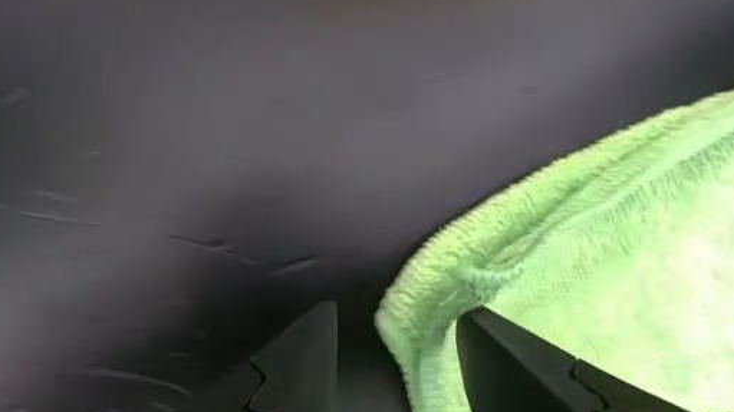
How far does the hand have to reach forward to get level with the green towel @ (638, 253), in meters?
0.038 m
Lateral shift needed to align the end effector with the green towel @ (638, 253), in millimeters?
right: 77 mm
